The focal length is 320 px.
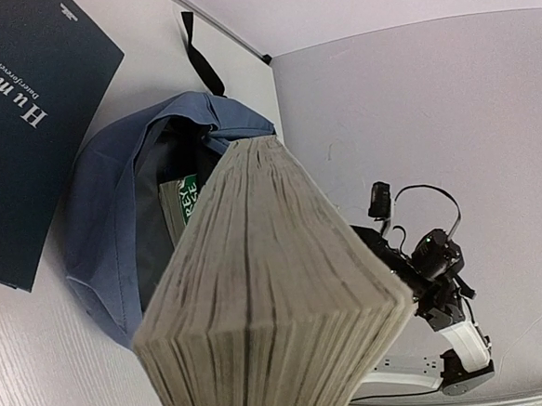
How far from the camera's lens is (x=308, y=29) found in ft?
2.323

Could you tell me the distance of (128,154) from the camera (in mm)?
261

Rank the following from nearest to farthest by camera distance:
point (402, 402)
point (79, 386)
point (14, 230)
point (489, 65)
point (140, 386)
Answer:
point (14, 230) < point (79, 386) < point (140, 386) < point (489, 65) < point (402, 402)

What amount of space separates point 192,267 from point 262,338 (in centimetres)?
2.3

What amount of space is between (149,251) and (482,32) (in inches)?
35.19

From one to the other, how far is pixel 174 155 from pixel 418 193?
23.33 inches

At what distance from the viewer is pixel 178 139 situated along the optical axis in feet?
1.259

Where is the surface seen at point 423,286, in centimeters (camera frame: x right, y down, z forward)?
(22.5, 12.2, 41.9)

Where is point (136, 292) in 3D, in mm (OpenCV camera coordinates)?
(-104, 70, 224)

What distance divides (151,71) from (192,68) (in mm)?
106

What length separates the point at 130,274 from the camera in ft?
0.721

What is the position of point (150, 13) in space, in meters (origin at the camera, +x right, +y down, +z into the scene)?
(-0.177, -0.285, 0.392)

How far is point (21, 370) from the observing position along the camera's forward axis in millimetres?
184

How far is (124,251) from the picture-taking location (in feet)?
0.705

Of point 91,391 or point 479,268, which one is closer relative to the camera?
point 91,391

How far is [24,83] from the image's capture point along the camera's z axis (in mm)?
191

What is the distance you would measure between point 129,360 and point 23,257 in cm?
17.9

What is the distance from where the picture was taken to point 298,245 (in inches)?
2.57

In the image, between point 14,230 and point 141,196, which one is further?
point 141,196

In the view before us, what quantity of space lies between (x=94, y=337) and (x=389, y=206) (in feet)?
1.392

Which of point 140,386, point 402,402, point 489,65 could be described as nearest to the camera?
point 140,386

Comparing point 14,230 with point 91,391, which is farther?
point 91,391

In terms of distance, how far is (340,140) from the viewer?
795 mm
